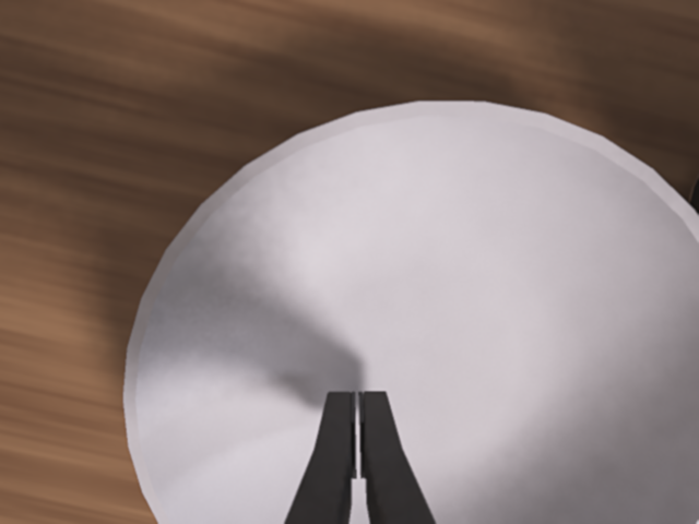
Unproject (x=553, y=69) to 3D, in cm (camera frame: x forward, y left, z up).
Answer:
(13.0, -5.7, 5.4)

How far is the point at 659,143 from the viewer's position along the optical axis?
134 mm

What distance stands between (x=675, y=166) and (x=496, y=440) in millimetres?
99

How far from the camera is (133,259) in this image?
14.4 centimetres

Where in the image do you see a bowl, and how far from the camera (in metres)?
(438,306), 0.142 metres

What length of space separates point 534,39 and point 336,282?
0.287 feet

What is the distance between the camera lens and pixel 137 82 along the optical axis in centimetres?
13.3

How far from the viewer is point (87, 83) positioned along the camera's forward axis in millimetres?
133

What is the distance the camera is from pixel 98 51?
131mm

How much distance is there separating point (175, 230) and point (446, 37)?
96 mm

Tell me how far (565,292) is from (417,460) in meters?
0.072

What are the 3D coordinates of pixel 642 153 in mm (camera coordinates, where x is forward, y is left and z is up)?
(135, -85, 31)

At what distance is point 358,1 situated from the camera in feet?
0.418

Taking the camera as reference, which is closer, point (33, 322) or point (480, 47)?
point (480, 47)

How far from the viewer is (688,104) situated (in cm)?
13.2

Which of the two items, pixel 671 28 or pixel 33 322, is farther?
pixel 33 322

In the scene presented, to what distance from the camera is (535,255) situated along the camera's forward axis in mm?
134
